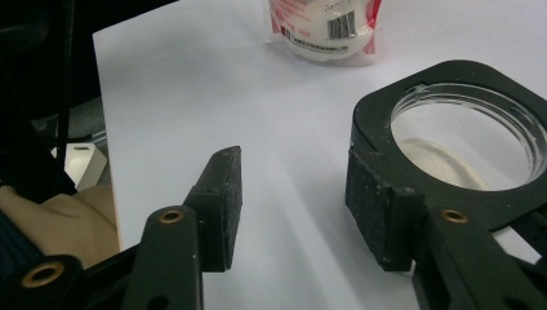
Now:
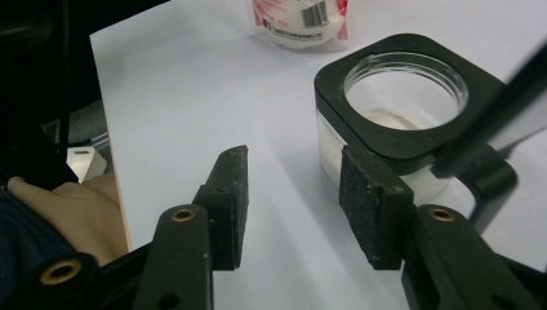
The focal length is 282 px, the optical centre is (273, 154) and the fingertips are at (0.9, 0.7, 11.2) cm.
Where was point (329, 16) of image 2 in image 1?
[357, 28]
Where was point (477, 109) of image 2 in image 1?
out of view
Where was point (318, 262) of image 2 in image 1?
out of view
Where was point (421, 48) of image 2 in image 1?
[482, 80]
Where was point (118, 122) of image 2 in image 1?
[117, 132]
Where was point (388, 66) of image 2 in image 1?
[439, 98]
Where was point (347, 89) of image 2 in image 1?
[391, 125]
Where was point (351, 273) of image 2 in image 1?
out of view
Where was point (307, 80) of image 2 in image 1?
[328, 97]
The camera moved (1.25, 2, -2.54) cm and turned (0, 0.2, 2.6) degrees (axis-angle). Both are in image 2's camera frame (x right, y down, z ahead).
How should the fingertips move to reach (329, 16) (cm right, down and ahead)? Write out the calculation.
Match in image 1: (357, 28)
Lens distortion: small
With the camera's turn undone = (357, 28) rotated by (0, -0.2, -2.6) degrees = (350, 24)
Parallax in x = 350 - 329 = 21 px
Pixels from centre = 350 - 273 = 77 px
Depth = (focal length * move right - pixels from centre * move ahead) / parallax = (282 * 1.25 - 77 * (-2.54)) / 21 = (352.5 - (-195.58)) / 21 = 548.08 / 21 = 26.1 cm
Right of the camera ≈ 5.3 cm
Down from the camera ≈ -12.9 cm
From the fingertips = (right, down, depth) - fingertips = (5.3, -12.9, 26.1) - (0.9, 0.7, 11.2) = (4.4, -13.6, 14.9) cm
Between the fingers? no
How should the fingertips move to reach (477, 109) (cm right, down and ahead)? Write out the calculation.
Match in image 1: out of view, so can't triangulate
Depth ≈ 12.3 cm
Right of the camera ≈ 9.1 cm
Down from the camera ≈ -2.0 cm
From the fingertips = (right, down, depth) - fingertips = (9.1, -2.0, 12.3) - (0.9, 0.7, 11.2) = (8.2, -2.7, 1.1) cm
Between the fingers? no
